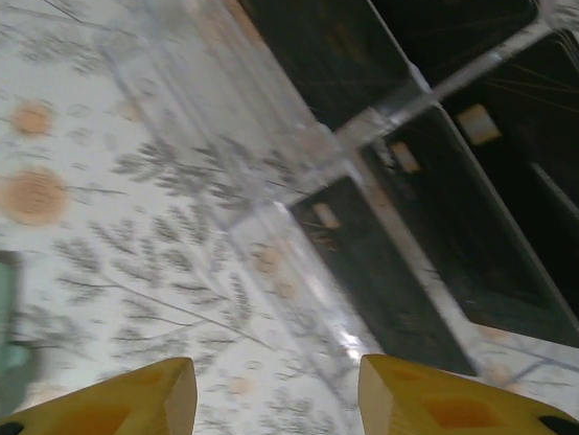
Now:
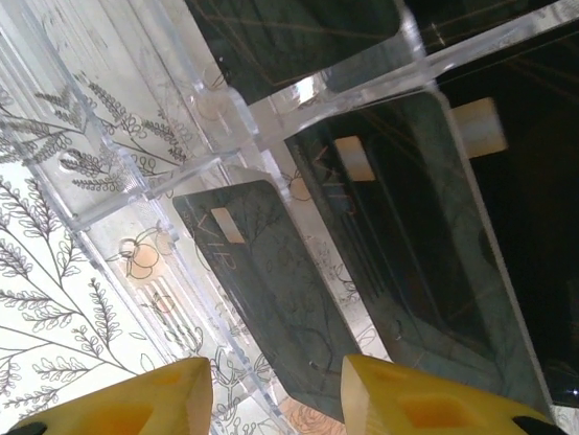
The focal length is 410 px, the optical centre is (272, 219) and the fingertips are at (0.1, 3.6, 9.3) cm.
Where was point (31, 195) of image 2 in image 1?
[193, 215]
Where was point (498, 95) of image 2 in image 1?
[487, 104]
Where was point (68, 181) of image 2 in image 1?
[215, 204]
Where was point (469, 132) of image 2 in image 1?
[473, 126]
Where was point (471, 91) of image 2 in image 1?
[468, 102]
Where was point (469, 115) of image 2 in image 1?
[470, 116]
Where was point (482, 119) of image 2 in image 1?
[479, 118]
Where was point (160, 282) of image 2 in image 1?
[280, 274]
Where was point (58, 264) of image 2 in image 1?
[211, 262]
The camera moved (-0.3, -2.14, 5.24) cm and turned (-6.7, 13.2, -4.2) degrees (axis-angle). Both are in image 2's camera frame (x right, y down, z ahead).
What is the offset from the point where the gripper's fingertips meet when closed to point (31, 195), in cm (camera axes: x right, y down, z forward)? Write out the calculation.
In image 1: (193, 215)
Lens distortion: small
Corrected for the turn = (193, 215) rotated by (6.7, -13.2, 4.2) degrees = (90, 154)
Parallax in x = 90 - 31 = 59 px
Pixels from centre = 90 - 272 = -182 px
Depth = (focal length * move right - pixels from centre * move ahead) / parallax = (410 * (-0.3) - (-182) * 5.24) / 59 = (-123 - (-953.68)) / 59 = 830.68 / 59 = 14.1 cm
Right of the camera = (x - centre x) * depth / focal length = (31 - 272) * 14.1 / 410 = -8.3 cm
Down from the camera = (y - centre y) * depth / focal length = (195 - 219) * 14.1 / 410 = -0.8 cm
Offset = (right, down, depth) - fingertips = (-8.3, -0.8, 14.1) - (0.1, 3.6, 9.3) = (-8.4, -4.4, 4.8) cm
Between the fingers? no
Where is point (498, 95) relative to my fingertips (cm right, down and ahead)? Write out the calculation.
In image 1: (487, 104)
Lens distortion: small
Corrected for the turn = (487, 104) rotated by (6.7, -13.2, 4.2) degrees = (392, 75)
Parallax in x = 392 - 498 = -106 px
Pixels from centre = 392 - 272 = 120 px
Depth = (focal length * move right - pixels from centre * move ahead) / parallax = (410 * (-0.3) - 120 * 5.24) / (-106) = (-123 - 628.8) / (-106) = -751.8 / (-106) = 7.1 cm
Right of the camera = (x - centre x) * depth / focal length = (498 - 272) * 7.1 / 410 = 3.9 cm
Down from the camera = (y - centre y) * depth / focal length = (95 - 219) * 7.1 / 410 = -2.1 cm
Offset = (right, down, depth) - fingertips = (3.9, -2.1, 7.1) - (0.1, 3.6, 9.3) = (3.8, -5.7, -2.2) cm
Between the fingers? no
